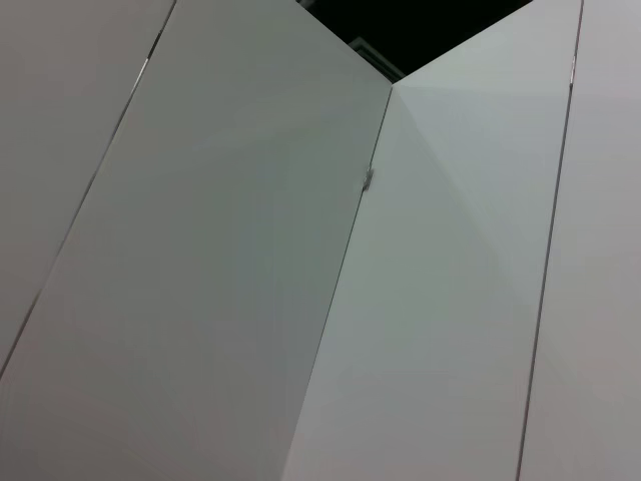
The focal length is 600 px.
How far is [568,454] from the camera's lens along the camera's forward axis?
0.525 meters

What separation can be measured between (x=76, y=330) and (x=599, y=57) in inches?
27.17

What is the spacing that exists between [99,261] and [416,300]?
0.402 m

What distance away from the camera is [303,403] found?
894 millimetres

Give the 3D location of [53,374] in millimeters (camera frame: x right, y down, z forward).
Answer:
(-318, 154, 712)

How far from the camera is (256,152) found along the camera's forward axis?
90.8 cm

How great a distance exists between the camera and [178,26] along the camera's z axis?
857mm

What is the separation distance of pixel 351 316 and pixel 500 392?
0.313m

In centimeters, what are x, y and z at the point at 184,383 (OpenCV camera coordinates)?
(-18.6, 18.5, 79.7)

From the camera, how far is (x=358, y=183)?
1.019m

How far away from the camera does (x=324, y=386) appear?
2.849 feet

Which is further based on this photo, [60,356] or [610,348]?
[60,356]

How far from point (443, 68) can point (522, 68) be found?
197mm

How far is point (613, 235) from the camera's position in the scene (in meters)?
0.583

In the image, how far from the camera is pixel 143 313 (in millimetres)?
781

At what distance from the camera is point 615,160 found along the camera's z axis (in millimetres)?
618

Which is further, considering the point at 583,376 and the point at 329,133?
the point at 329,133

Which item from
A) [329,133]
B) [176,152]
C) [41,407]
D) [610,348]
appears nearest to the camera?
[610,348]

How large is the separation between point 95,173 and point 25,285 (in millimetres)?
160

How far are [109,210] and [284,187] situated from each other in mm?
267

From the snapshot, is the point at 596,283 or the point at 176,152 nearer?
the point at 596,283

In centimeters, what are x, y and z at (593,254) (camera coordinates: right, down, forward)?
(25.8, 1.1, 59.3)

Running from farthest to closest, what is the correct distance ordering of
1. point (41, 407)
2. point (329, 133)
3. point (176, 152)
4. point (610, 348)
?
point (329, 133)
point (176, 152)
point (41, 407)
point (610, 348)
